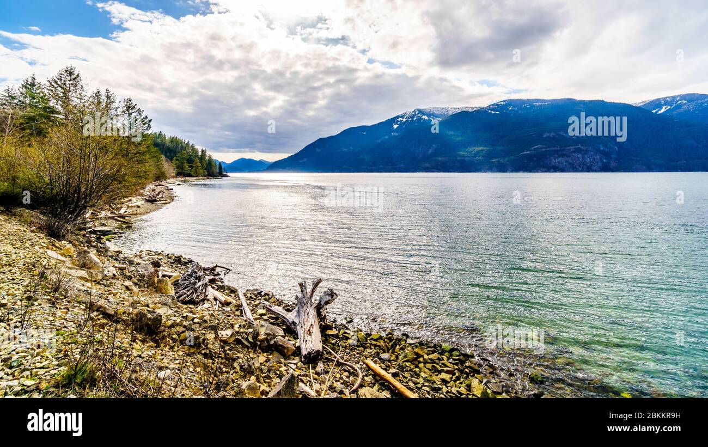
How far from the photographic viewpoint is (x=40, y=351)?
5.74 m

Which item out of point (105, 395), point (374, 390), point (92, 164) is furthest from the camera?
point (92, 164)

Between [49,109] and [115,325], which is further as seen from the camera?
[49,109]

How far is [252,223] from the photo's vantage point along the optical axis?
129ft

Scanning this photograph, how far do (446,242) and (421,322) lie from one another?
1617 centimetres

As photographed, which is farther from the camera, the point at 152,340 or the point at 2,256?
the point at 2,256

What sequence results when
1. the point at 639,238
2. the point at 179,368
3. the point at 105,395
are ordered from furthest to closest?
the point at 639,238, the point at 179,368, the point at 105,395

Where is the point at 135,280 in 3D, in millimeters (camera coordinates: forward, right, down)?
(13781, -10368, 2711)

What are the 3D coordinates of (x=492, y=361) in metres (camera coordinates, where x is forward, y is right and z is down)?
(10.21, 4.87, 4.84)

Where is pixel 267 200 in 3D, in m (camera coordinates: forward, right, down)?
(72.69, -21.59, -5.86)

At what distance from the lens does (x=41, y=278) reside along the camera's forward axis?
9.30 meters

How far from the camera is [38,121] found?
42.8 m

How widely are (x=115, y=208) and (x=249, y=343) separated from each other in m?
49.9

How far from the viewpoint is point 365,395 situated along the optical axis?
781 centimetres

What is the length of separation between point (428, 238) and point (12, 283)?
1089 inches

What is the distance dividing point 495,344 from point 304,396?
25.7 feet

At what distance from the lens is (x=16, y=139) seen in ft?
91.2

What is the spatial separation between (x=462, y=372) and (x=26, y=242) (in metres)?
20.2

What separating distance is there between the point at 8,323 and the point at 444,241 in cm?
2713

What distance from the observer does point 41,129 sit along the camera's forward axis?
42.1 metres

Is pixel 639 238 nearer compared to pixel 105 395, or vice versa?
pixel 105 395

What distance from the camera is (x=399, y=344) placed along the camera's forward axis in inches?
440
